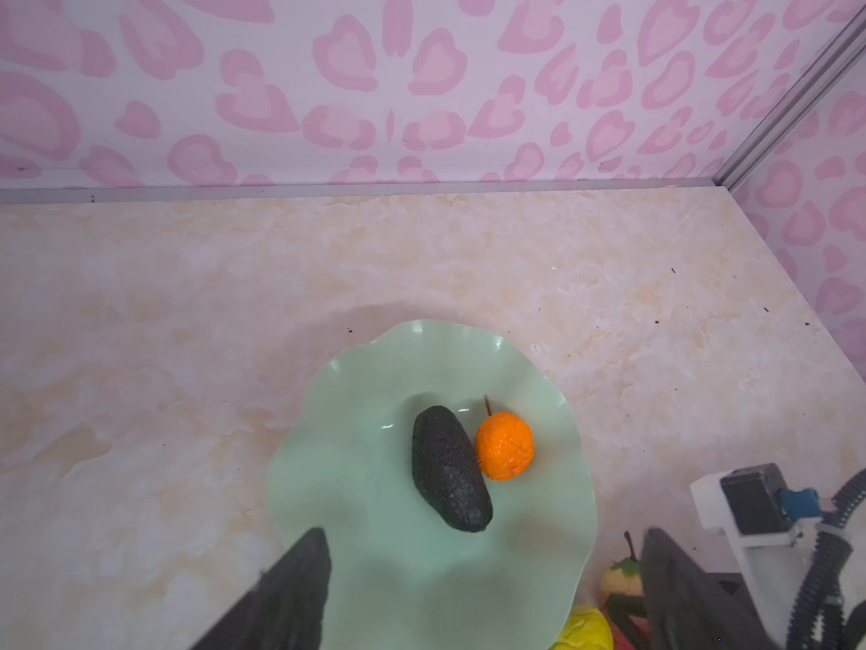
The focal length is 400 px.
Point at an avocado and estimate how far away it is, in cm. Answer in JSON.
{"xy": [447, 468], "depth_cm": 28.9}
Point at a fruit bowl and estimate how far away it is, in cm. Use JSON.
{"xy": [447, 601], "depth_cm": 27.7}
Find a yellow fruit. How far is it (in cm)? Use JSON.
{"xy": [585, 648], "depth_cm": 26.5}
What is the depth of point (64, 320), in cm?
31.5
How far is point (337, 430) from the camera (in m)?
0.29
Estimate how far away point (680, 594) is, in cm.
7.5
